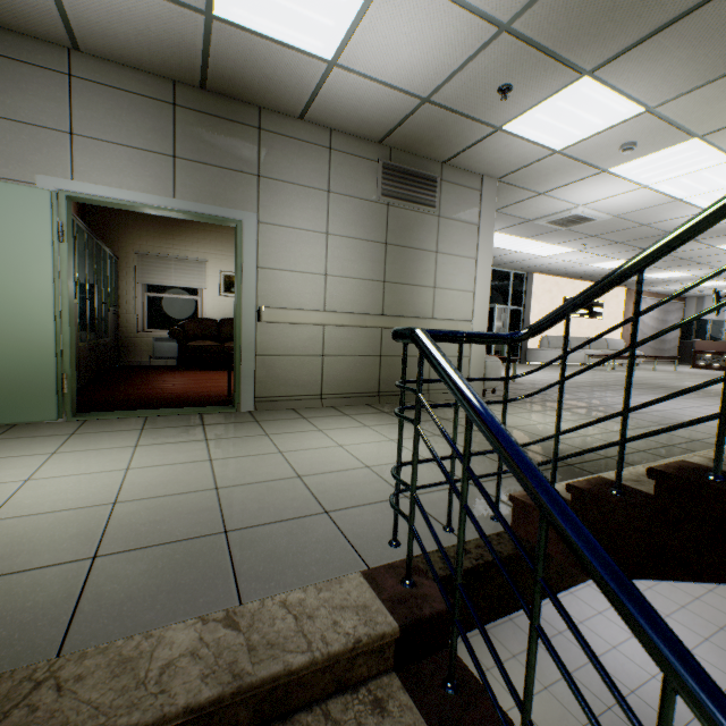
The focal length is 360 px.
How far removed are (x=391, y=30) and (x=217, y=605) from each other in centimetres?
382

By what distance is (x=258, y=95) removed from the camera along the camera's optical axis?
368cm

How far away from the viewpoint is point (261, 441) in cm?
305

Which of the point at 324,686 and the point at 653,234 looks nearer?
the point at 324,686

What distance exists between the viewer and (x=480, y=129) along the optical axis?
4.12 metres

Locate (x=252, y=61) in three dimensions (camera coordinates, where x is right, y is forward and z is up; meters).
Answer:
(-0.98, 3.21, 2.67)

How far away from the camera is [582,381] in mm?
8547

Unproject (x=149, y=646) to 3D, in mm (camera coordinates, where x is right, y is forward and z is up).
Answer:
(-636, 1080, -842)

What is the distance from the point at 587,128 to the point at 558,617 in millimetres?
6981

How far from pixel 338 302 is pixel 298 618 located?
367 centimetres

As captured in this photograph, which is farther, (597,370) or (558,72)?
(597,370)

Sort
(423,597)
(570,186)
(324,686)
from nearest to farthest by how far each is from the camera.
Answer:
(324,686) → (423,597) → (570,186)

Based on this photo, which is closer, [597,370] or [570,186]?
[570,186]

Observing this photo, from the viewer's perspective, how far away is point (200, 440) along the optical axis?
9.86 ft

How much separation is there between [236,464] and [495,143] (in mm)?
4578

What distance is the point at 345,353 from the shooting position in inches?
182

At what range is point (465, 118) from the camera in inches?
154

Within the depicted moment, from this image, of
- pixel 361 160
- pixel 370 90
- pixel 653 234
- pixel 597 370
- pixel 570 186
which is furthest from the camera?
pixel 597 370

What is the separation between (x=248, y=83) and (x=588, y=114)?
135 inches

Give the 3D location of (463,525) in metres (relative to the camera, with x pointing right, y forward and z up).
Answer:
(0.31, 1.12, -0.50)

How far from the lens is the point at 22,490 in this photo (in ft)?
6.60

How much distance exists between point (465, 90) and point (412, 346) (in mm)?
2875

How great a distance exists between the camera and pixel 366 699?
1.12m
